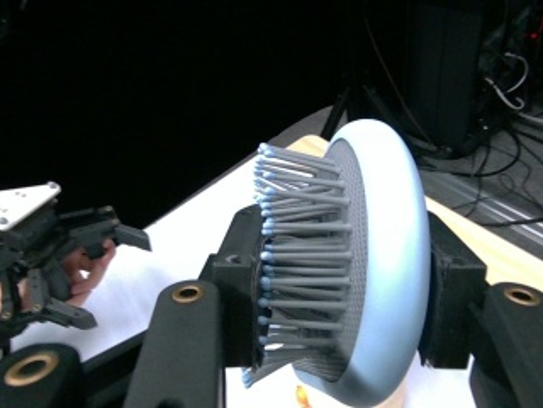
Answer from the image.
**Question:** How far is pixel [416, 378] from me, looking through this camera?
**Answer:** 38 centimetres

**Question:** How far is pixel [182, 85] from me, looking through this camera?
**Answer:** 121 centimetres

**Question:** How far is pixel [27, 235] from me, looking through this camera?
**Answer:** 36 centimetres

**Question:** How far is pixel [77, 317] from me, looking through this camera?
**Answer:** 33 centimetres

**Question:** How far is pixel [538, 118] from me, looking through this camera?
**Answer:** 152 centimetres

